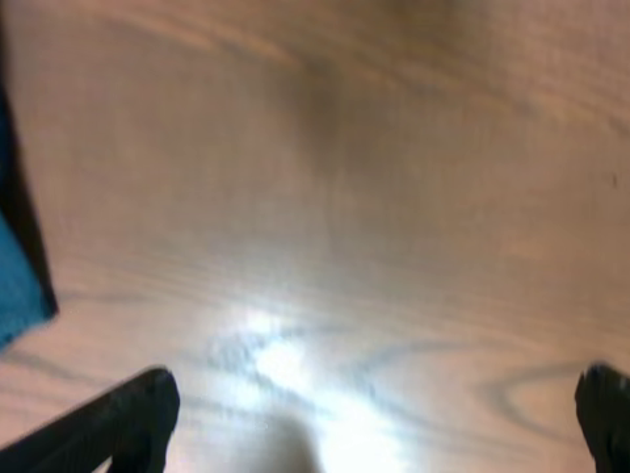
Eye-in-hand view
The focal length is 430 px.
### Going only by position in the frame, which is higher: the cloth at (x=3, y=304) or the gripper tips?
The cloth at (x=3, y=304) is higher in the frame.

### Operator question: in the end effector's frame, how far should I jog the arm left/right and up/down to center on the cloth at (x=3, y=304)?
Go 248 mm to the left and 91 mm down.

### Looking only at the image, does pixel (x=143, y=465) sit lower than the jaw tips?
Yes.

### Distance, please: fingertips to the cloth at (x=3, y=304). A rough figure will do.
It measures 309 mm.

